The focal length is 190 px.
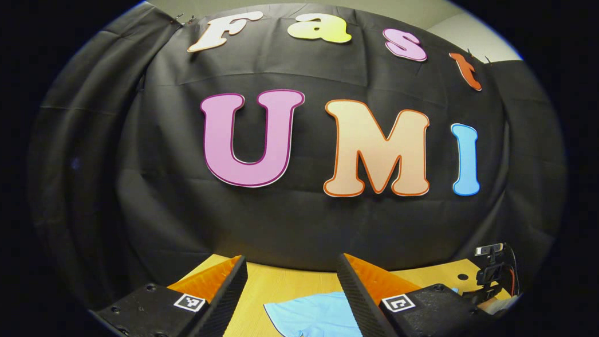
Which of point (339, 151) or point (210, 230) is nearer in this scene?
point (339, 151)

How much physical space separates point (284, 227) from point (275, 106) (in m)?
0.381

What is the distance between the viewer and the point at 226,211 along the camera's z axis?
503mm

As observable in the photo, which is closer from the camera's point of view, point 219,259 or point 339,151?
point 339,151

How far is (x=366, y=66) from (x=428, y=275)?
2.668 ft

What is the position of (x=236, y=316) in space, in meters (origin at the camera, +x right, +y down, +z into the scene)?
(-0.151, 0.396, 0.279)

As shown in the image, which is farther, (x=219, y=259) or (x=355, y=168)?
(x=219, y=259)

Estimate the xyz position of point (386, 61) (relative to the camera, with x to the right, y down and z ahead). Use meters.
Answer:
(0.293, -0.421, 0.469)

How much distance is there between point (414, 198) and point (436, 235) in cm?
18.9

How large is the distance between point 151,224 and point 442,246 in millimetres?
1081

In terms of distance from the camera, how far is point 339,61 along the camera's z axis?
0.470 meters

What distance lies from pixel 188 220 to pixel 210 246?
131mm

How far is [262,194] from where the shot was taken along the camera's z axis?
0.486 meters

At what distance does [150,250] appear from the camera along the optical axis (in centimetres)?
48.5

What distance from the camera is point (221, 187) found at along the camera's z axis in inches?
19.38

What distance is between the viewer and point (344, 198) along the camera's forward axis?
47.3 centimetres

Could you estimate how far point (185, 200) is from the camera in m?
0.509

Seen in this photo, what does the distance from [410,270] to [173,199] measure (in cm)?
88.4

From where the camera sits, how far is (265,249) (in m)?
0.517

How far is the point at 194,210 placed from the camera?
0.512m

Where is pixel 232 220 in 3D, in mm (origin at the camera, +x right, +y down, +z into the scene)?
(-202, 175, 506)
